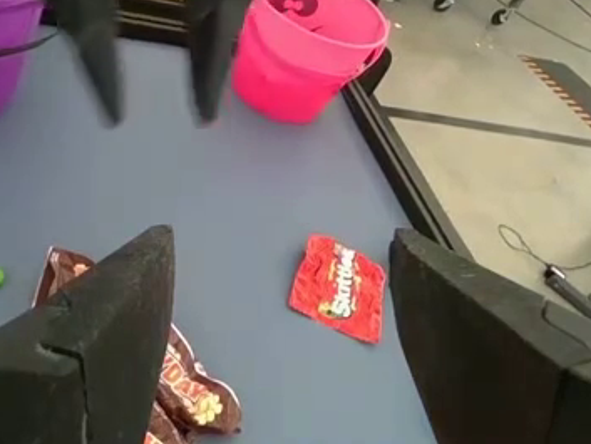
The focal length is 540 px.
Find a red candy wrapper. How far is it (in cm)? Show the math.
Position in the image: (337, 292)
Edges: (299, 268), (381, 306)
Apparent size = √((381 − 299)² + (306 − 268)²) = 90 px
Physical size ≈ 7.2 cm
Distance from the camera = focal length × physical size ÷ apparent size = 540 × 7.2 ÷ 90 = 43.2 cm
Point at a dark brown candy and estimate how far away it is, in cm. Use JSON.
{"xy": [195, 397], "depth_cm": 30.9}
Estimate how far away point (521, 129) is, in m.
2.73
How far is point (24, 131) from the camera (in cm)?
43.1
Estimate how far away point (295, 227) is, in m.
0.47
